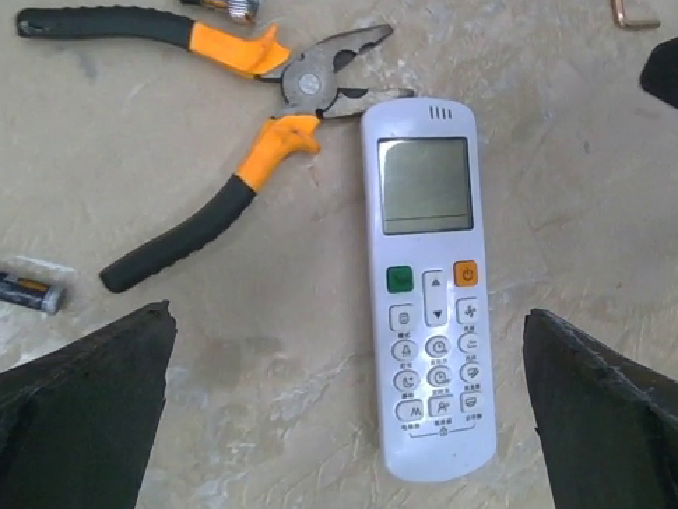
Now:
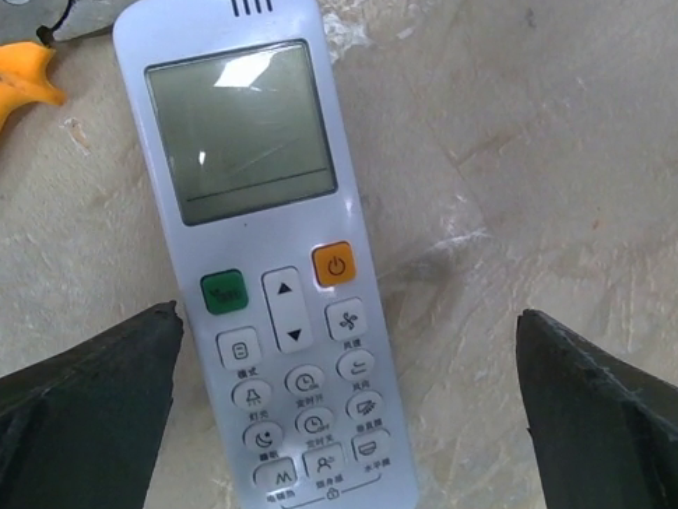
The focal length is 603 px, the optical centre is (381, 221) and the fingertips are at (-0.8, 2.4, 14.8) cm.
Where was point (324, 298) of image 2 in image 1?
[457, 294]
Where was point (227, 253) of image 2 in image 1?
[405, 255]
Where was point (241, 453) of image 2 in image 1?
[391, 390]
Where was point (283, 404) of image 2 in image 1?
[422, 360]
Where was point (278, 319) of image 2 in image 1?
[429, 302]
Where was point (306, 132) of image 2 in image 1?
[459, 191]
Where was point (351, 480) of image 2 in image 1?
[456, 424]
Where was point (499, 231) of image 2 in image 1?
[557, 279]
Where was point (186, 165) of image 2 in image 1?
[390, 198]
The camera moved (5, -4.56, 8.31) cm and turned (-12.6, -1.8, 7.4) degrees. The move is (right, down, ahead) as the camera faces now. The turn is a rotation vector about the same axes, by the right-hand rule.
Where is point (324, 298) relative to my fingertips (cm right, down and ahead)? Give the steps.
Same point in image 1: (457, 294)
Lens distortion: small
Without the rotation = (457, 294) rotated by (12.6, 1.8, -7.4) degrees = (477, 150)
Parallax in x = 477 - 324 = 153 px
Pixels from centre = 477 - 381 = 96 px
Depth = (focal length × move right - pixels from centre × move ahead) / parallax = (603 × 5 - 96 × 8.31) / 153 = (3015 - 797.76) / 153 = 2217.24 / 153 = 14.5 cm
Right of the camera = (x - centre x) × depth / focal length = (324 - 381) × 14.5 / 603 = -1.4 cm
Down from the camera = (y - centre y) × depth / focal length = (298 - 221) × 14.5 / 603 = 1.9 cm
Offset = (right, down, depth) - fingertips = (-1.4, 1.9, 14.5) - (-0.8, 2.4, 14.8) = (-0.6, -0.5, -0.3) cm
Between the fingers? yes
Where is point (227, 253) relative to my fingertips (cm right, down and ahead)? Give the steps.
Same point in image 1: (405, 255)
Lens distortion: small
Without the rotation = (405, 255) rotated by (12.6, 1.8, -7.4) degrees = (420, 117)
Parallax in x = 420 - 227 = 193 px
Pixels from centre = 420 - 381 = 39 px
Depth = (focal length × move right - pixels from centre × move ahead) / parallax = (603 × 5 - 39 × 8.31) / 193 = (3015 - 324.09) / 193 = 2690.91 / 193 = 13.9 cm
Right of the camera = (x - centre x) × depth / focal length = (227 - 381) × 13.9 / 603 = -3.5 cm
Down from the camera = (y - centre y) × depth / focal length = (253 - 221) × 13.9 / 603 = 0.7 cm
Offset = (right, down, depth) - fingertips = (-3.5, 0.7, 13.9) - (-0.8, 2.4, 14.8) = (-2.7, -1.7, -0.9) cm
Between the fingers? maybe
